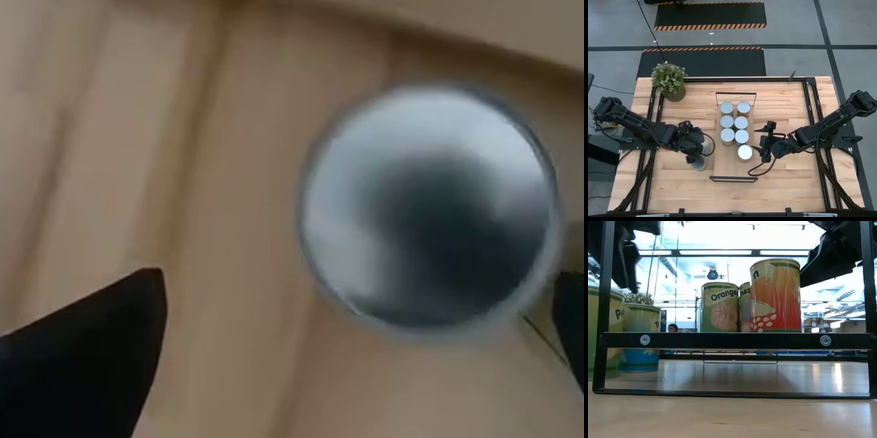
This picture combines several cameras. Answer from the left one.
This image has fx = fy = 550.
Find the left/right offset of the can at column 428, row 207 relative to the tips of the gripper. (in cm)
Answer: right by 1.7 cm
What's the range from the camera to the can at column 428, row 207 in cm?
Answer: 14.0 cm
